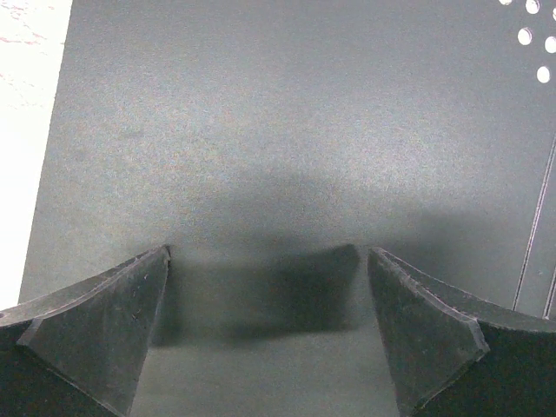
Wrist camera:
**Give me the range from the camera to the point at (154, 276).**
It's about 13.4 centimeters away.

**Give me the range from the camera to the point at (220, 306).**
It's about 15.0 centimeters away.

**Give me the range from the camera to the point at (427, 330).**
It's about 8.8 centimeters away.

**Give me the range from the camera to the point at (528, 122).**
It's about 15.5 centimeters away.

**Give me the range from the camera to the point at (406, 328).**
It's about 10.3 centimeters away.

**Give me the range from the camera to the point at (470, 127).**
It's about 15.3 centimeters away.

